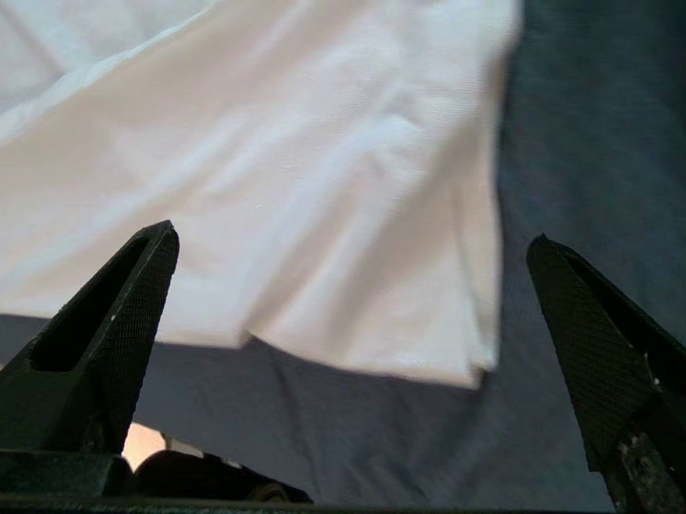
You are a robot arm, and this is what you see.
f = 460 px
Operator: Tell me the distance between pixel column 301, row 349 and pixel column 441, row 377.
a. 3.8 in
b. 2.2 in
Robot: b. 2.2 in
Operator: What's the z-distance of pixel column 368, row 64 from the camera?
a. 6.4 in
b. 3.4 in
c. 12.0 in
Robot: a. 6.4 in
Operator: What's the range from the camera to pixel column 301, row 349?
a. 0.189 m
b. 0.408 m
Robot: a. 0.189 m
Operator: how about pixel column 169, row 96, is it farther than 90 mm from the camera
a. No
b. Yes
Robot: b. Yes
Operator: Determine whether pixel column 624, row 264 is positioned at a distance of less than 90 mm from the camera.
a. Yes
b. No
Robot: b. No
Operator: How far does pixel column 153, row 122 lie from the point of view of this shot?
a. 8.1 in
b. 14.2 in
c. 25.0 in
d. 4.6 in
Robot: a. 8.1 in
